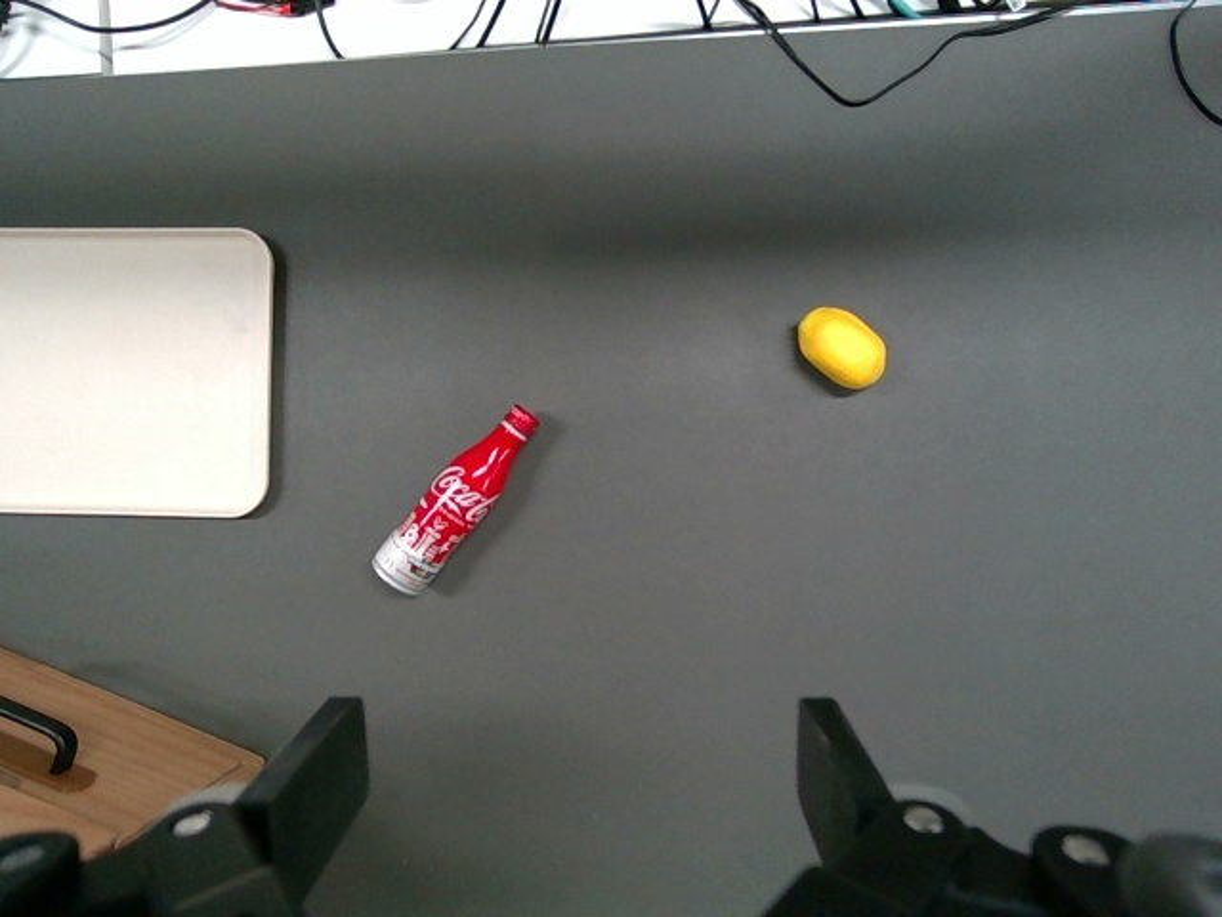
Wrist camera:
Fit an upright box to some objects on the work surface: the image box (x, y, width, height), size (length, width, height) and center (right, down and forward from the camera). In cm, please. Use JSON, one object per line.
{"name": "yellow lemon", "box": [798, 306, 88, 84], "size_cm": [8.0, 5.4, 3.9], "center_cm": [20.3, -9.7, 65.3]}
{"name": "red coca-cola bottle", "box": [372, 405, 166, 191], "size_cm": [19.3, 5.2, 4.2], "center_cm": [-13.3, 3.7, 66.1]}

